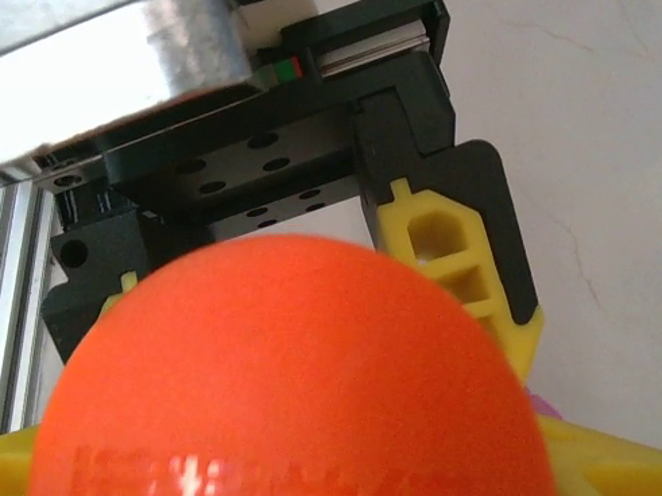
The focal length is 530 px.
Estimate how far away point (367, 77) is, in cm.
10.7
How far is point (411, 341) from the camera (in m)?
0.05
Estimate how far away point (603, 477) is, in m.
0.07
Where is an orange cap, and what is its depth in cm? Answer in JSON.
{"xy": [287, 399], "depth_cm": 4.8}
